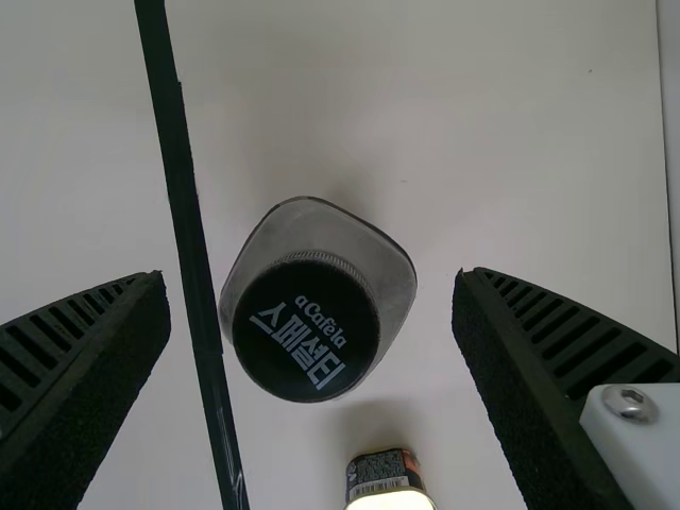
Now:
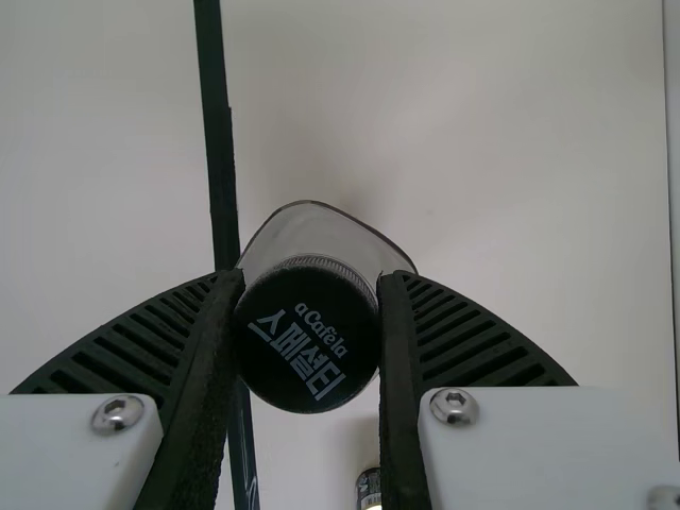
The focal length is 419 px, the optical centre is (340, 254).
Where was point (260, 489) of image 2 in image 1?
[247, 483]
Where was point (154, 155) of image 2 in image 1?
[104, 144]
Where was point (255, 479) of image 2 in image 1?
[241, 474]
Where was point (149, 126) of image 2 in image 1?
[95, 113]
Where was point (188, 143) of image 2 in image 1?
[139, 128]
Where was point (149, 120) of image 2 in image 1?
[94, 106]
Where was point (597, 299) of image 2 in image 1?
[588, 263]
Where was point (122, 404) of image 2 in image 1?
on the gripper
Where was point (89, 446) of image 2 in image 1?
out of view
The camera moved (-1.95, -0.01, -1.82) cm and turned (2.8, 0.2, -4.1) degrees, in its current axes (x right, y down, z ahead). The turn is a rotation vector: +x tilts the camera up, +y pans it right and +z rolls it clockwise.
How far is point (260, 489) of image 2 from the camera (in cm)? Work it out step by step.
In image 1: (247, 483)
Lens distortion: small
Corrected for the turn = (247, 483) rotated by (-2.8, -0.2, 4.1) degrees = (225, 503)
Shift in x = 225 - 260 = -35 px
Pixels from centre = 225 - 340 = -115 px
Depth = (focal length * move right - pixels from centre * move ahead) / shift = (419 * (-1.95) - (-115) * (-1.82)) / (-35) = (-817.05 - 209.3) / (-35) = -1026.35 / (-35) = 29.3 cm
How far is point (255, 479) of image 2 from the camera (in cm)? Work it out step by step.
In image 1: (241, 474)
Lens distortion: small
Corrected for the turn = (241, 474) rotated by (-2.8, -0.2, 4.1) degrees = (220, 493)
Shift in x = 220 - 255 = -35 px
Pixels from centre = 220 - 340 = -120 px
Depth = (focal length * move right - pixels from centre * move ahead) / shift = (419 * (-1.95) - (-120) * (-1.82)) / (-35) = (-817.05 - 218.4) / (-35) = -1035.45 / (-35) = 29.6 cm
